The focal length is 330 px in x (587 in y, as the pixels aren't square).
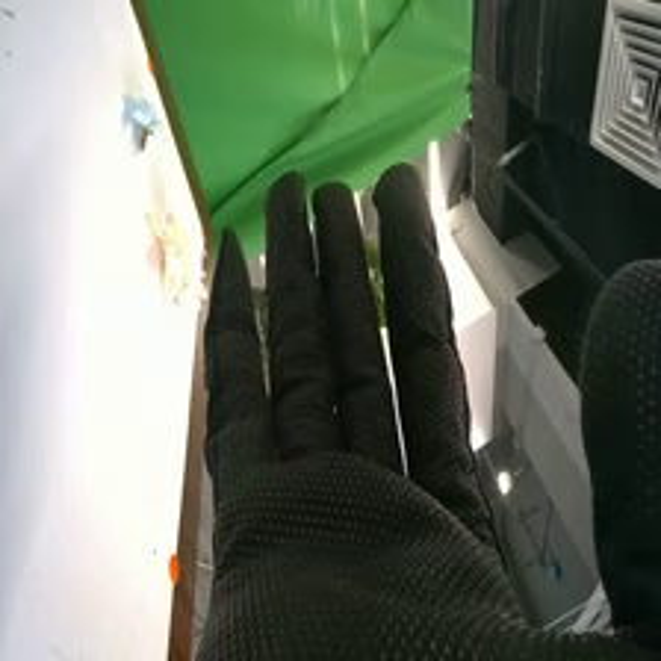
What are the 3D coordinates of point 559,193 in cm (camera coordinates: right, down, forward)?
(159.6, -53.7, 234.2)

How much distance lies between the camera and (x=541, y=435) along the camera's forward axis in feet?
8.749

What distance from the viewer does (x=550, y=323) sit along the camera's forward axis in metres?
2.644

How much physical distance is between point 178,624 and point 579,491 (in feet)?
9.543

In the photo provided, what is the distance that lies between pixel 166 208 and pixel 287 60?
1.083 m

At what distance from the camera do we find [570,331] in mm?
2550

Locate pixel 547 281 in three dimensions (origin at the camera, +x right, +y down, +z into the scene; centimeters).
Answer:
(181.1, -22.0, 280.8)

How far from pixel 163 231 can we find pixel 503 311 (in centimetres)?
303.9

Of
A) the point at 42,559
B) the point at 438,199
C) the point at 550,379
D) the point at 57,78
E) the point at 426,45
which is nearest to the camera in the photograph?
the point at 42,559

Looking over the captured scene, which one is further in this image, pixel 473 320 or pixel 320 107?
pixel 473 320

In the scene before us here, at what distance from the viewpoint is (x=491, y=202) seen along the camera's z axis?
10.240ft

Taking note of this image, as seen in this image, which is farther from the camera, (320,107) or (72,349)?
(320,107)

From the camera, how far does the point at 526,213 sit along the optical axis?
3.040 meters

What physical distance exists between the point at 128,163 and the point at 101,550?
7.66 inches

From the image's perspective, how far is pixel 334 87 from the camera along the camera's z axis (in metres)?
1.393

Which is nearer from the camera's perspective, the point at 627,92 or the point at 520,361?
the point at 627,92

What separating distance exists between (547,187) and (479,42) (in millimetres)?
778

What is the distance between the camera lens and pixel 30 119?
0.195 meters

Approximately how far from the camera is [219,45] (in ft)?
4.032

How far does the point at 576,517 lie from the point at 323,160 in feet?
7.852

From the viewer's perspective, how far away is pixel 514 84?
220.2 cm

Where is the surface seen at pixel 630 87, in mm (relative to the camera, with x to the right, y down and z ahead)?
(1384, -634, 1547)

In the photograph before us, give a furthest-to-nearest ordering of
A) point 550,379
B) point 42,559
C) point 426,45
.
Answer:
1. point 550,379
2. point 426,45
3. point 42,559
